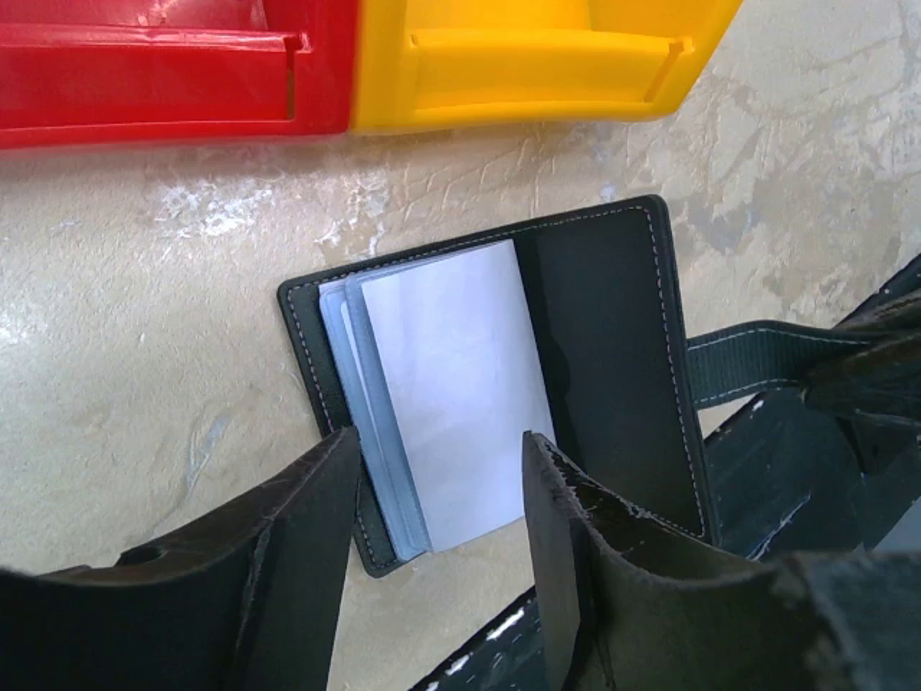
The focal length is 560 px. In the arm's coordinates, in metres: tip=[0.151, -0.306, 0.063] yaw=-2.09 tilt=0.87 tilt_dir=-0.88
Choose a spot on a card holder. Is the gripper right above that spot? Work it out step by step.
Card holder: at (599, 277)
Spot straight below the gripper: (394, 419)
Gap right in the image ≈ 0.047 m
Gap up in the image ≈ 0.045 m
Image right, in the arm's axes = (cos(yaw), sin(yaw)) = (cos(-2.09), sin(-2.09)) = (-0.496, -0.868)
Image up, in the arm's axes = (-sin(yaw), cos(yaw)) = (0.868, -0.496)
Move = gap right × image right + gap up × image up = 0.047 × (-0.496, -0.868) + 0.045 × (0.868, -0.496) = (0.016, -0.063) m
Target = tip + move = (0.151, -0.306) + (0.016, -0.063) = (0.167, -0.369) m
Distance to move = √(0.016² + (-0.063)²) = 0.065 m
Lined up (within 0.02 m)? 0.065 ≥ 0.02, so no
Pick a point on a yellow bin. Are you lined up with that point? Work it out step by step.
Yellow bin: at (442, 64)
Spot straight below the gripper: (394, 419)
Gap right in the image ≈ 0.002 m
Gap up in the image ≈ 0.100 m
Image right, in the arm's axes = (cos(yaw), sin(yaw)) = (cos(-2.09), sin(-2.09)) = (-0.496, -0.868)
Image up, in the arm's axes = (-sin(yaw), cos(yaw)) = (0.868, -0.496)
Move = gap right × image right + gap up × image up = 0.002 × (-0.496, -0.868) + 0.100 × (0.868, -0.496) = (0.086, -0.051) m
Target = tip + move = (0.151, -0.306) + (0.086, -0.051) = (0.237, -0.357) m
Distance to move = √(0.086² + (-0.051)²) = 0.100 m
Lined up (within 0.02 m)? 0.100 ≥ 0.02, so no
